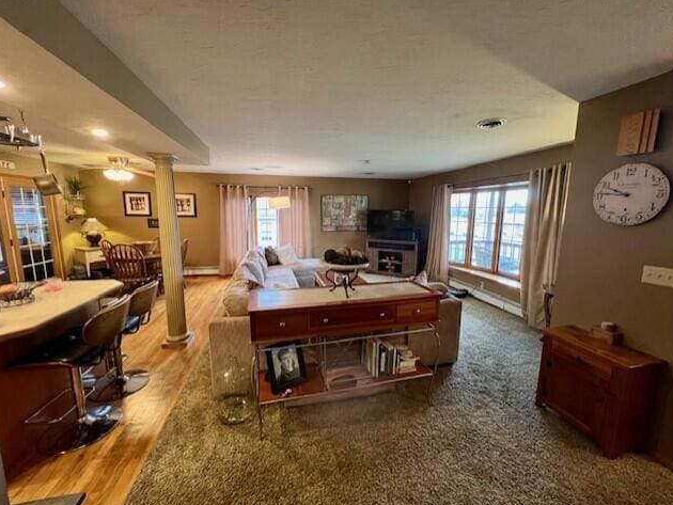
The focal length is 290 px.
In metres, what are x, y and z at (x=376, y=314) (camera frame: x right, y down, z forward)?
(0.28, 0.44, 2.01)

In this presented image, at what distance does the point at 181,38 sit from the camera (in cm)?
135

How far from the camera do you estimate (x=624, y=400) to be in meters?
1.66

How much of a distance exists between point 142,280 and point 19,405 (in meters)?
3.07

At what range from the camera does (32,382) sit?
1796mm

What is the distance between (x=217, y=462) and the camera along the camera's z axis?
1.70 metres

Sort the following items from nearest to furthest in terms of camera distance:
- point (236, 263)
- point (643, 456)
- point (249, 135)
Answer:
point (643, 456) < point (249, 135) < point (236, 263)

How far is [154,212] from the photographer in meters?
6.08

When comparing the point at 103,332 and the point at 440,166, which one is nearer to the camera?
the point at 103,332

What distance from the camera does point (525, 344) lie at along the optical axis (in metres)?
3.23

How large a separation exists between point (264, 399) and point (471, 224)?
466 centimetres

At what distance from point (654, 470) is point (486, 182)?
389 centimetres

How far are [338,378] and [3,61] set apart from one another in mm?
2452

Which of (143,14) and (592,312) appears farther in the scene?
(592,312)

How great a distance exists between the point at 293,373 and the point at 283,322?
0.51m

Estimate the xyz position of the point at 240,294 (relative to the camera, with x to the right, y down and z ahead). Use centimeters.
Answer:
(-83, 36, 248)

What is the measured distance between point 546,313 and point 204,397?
3.76 meters

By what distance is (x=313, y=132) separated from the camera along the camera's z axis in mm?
2964

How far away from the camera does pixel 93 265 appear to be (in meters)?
5.15

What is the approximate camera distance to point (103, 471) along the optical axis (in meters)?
1.67

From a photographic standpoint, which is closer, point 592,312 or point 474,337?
point 592,312

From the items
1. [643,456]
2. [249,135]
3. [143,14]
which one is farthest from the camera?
[249,135]

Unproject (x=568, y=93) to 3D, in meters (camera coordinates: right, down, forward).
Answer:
(1.58, -1.08, 1.94)
